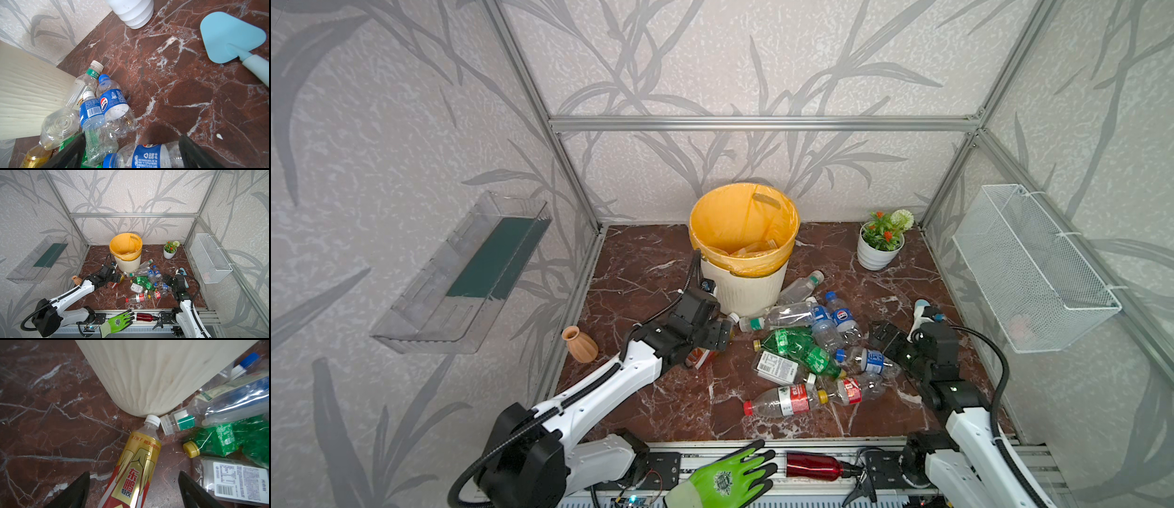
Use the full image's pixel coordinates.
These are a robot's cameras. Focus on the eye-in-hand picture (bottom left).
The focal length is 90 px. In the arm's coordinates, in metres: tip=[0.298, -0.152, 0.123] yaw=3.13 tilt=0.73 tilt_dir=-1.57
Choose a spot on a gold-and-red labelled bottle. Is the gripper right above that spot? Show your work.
Gold-and-red labelled bottle: pixel (140, 463)
Where the gripper would land: (133, 467)
Gap right in the image ≈ 0.011 m
Gap up in the image ≈ 0.005 m
Image right, in the arm's axes = (cos(yaw), sin(yaw)) = (cos(3.13), sin(3.13)) = (-1.000, 0.012)
Image up, in the arm's axes = (-sin(yaw), cos(yaw)) = (-0.012, -1.000)
Move = gap right × image right + gap up × image up = 0.011 × (-1.000, 0.012) + 0.005 × (-0.012, -1.000) = (-0.011, -0.005) m
Target = tip + move = (0.298, -0.152) + (-0.011, -0.005) = (0.287, -0.157) m
Distance to move = √((-0.011)² + (-0.005)²) = 0.012 m
Lined up (within 0.02 m)? 0.012 < 0.02, so yes
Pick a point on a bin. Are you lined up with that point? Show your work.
Bin: pixel (145, 376)
Where the gripper would land: (133, 467)
Gap right in the image ≈ 0.013 m
Gap up in the image ≈ 0.087 m
Image right, in the arm's axes = (cos(yaw), sin(yaw)) = (cos(3.13), sin(3.13)) = (-1.000, 0.012)
Image up, in the arm's axes = (-sin(yaw), cos(yaw)) = (-0.012, -1.000)
Move = gap right × image right + gap up × image up = 0.013 × (-1.000, 0.012) + 0.087 × (-0.012, -1.000) = (-0.014, -0.087) m
Target = tip + move = (0.298, -0.152) + (-0.014, -0.087) = (0.284, -0.239) m
Distance to move = √((-0.014)² + (-0.087)²) = 0.088 m
Lined up (within 0.02 m)? 0.088 ≥ 0.02, so no
